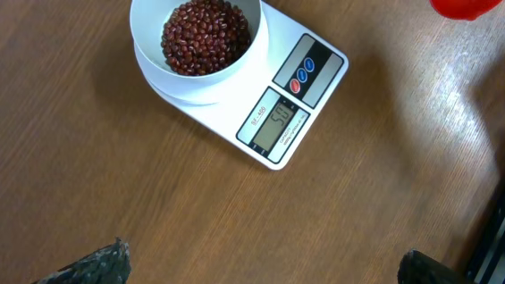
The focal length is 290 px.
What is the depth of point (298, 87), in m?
0.319
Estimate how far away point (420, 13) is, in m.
0.345
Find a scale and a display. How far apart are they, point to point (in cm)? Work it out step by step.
Scale: at (277, 93), depth ≈ 31.6 cm
Display: at (279, 119), depth ≈ 31.5 cm
Difference in the image plane ≈ 2.8 cm
Depth difference = 31.6 - 31.5 = 0.1 cm
Straight-line distance = √(difference in the image plane² + depth difference²) = √(2.8² + 0.1²) = 2.8 cm
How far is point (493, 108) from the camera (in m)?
0.331
